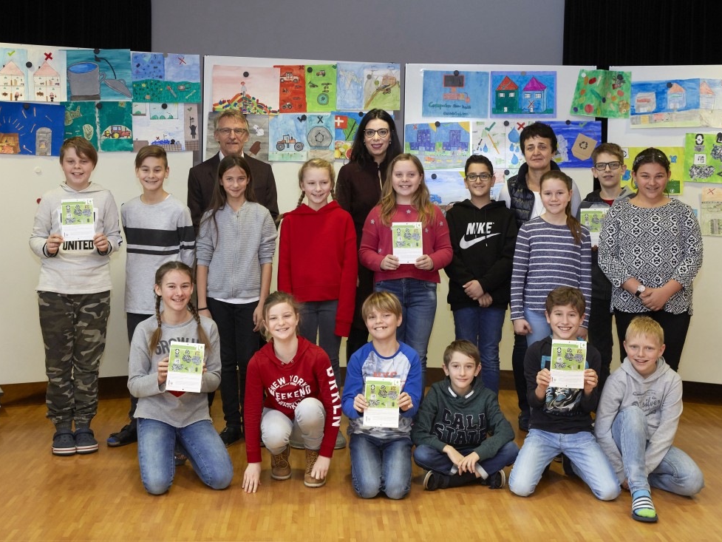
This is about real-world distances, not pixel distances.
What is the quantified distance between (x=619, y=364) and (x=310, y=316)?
7.69 ft

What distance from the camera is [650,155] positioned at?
3694mm

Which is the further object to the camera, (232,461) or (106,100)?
(106,100)

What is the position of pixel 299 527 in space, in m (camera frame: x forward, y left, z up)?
(2.85, 0.23, -0.96)

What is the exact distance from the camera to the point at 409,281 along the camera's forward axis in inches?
150

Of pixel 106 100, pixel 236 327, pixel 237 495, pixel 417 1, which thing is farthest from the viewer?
pixel 417 1

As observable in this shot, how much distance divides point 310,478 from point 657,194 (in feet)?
7.10

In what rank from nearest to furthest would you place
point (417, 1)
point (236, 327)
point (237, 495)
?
point (237, 495), point (236, 327), point (417, 1)

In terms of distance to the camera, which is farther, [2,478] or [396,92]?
[396,92]

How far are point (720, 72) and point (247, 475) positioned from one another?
12.4 ft

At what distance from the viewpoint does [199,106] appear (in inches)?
190

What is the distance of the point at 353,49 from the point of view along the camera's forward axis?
664cm

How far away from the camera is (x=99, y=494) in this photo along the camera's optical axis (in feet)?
10.4

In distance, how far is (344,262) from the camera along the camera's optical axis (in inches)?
150

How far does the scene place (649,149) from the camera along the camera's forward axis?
3.71 m

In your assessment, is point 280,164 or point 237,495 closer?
point 237,495

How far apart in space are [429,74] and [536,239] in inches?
67.7

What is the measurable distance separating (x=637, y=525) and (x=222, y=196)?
2.39m

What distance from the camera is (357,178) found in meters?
4.08

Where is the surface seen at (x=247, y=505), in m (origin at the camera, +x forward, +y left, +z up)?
(3.07, 0.45, -0.94)

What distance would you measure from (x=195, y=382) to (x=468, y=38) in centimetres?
456

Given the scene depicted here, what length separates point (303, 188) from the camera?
3825 mm

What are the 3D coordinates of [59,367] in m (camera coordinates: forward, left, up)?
(3.71, 1.46, -0.46)
